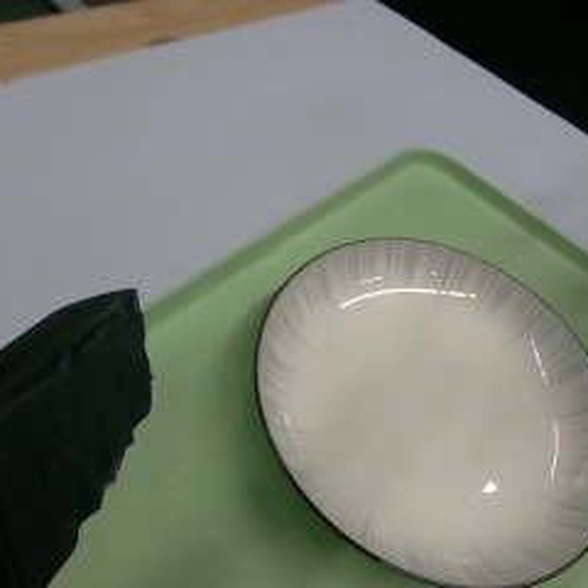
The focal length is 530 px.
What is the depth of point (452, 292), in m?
0.314
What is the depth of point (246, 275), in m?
0.298
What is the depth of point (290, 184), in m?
0.362
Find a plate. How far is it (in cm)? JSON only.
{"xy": [434, 410], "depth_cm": 27.4}
